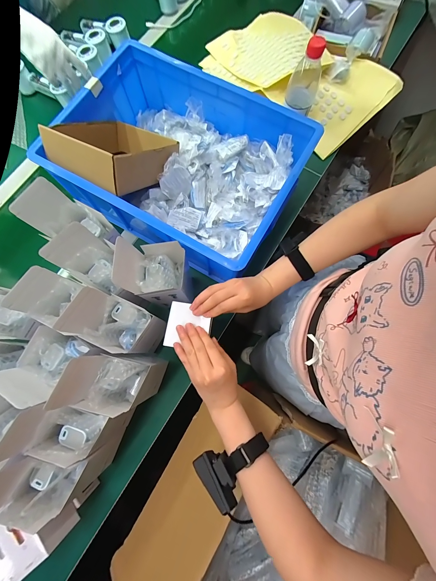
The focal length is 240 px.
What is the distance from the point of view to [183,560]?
1.548 feet

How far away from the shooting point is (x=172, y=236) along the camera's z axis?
1.423ft

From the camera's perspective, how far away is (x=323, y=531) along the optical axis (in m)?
0.271

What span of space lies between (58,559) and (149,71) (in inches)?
41.19

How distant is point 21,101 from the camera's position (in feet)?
2.279

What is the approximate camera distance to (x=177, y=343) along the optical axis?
37.2 centimetres

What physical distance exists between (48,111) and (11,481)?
3.013 feet

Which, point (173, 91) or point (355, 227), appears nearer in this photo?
point (355, 227)

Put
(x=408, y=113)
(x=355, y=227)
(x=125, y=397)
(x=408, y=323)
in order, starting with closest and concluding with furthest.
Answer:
(x=408, y=323), (x=355, y=227), (x=125, y=397), (x=408, y=113)

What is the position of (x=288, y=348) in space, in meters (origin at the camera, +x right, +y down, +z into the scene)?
(0.120, 0.099, 0.414)

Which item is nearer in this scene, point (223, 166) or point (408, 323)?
point (408, 323)

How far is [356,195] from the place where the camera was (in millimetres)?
1192

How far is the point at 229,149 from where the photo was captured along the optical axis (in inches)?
21.08

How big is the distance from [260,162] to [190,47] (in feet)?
2.303

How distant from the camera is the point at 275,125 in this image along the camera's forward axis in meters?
0.509

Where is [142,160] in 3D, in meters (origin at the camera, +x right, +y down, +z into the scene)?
(-0.144, -0.247, 0.460)

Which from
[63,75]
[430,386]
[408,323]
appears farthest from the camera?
[63,75]

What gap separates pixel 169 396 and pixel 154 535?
0.270 m

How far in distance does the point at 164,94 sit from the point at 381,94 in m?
0.527

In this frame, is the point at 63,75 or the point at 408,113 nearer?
the point at 63,75

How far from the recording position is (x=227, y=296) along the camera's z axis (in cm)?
36.6

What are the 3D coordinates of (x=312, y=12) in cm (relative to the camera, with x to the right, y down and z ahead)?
(26.1, -76.6, 66.6)

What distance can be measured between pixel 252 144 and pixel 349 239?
34.9 centimetres
